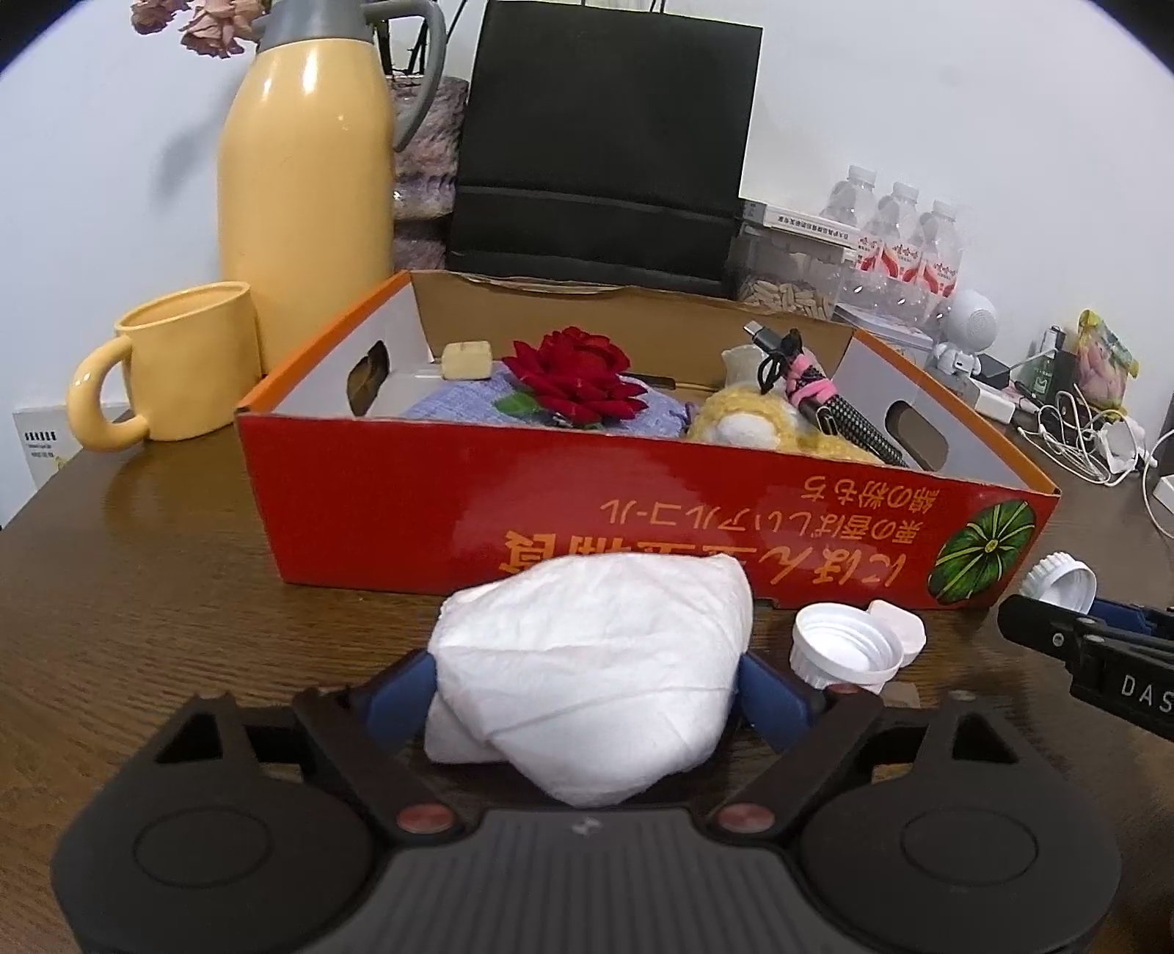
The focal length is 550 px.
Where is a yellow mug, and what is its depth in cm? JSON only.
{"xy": [189, 356], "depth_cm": 23.9}
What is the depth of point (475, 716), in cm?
12.6
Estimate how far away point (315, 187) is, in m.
0.274
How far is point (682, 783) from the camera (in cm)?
14.2
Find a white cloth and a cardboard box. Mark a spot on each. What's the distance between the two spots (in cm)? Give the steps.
White cloth: at (593, 674), depth ≈ 12.7 cm
Cardboard box: at (373, 501), depth ≈ 16.2 cm
Gap in the image plane ≈ 8.1 cm
Depth gap = 16.2 − 12.7 = 3.5 cm
Total distance = √(gap in the image plane² + depth gap²) = √(8.1² + 3.5²) = 8.8 cm
